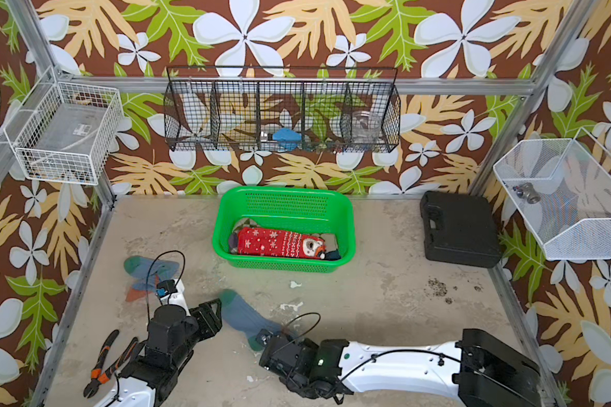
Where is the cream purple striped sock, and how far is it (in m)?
(332, 252), 1.054 m
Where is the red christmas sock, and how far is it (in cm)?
(249, 240), 106.0 cm
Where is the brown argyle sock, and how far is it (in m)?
(247, 222), 1.114 m
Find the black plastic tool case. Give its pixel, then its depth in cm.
(461, 228), 109.8 cm
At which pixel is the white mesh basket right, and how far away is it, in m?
(577, 201), 0.831 m
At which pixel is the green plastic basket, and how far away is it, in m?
(304, 229), 1.140 m
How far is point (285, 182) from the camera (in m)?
1.228
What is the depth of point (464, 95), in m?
0.988
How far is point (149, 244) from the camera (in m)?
1.112
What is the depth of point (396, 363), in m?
0.524
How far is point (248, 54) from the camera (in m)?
0.904
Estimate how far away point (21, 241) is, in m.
0.838
